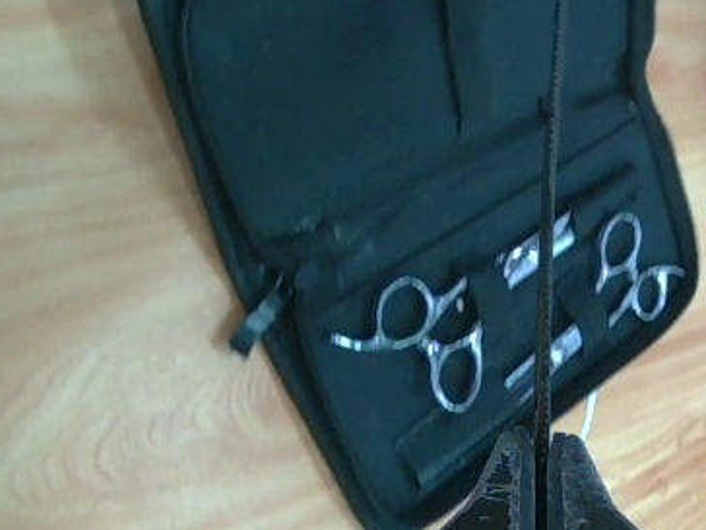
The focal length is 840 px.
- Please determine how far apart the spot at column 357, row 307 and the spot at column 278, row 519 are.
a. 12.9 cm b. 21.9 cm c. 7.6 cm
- c.
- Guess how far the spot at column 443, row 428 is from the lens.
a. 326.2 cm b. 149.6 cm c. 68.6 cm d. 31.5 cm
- d.
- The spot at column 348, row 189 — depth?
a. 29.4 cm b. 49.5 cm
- a.
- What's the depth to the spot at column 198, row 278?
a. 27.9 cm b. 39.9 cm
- a.
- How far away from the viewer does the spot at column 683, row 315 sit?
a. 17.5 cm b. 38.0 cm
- b.
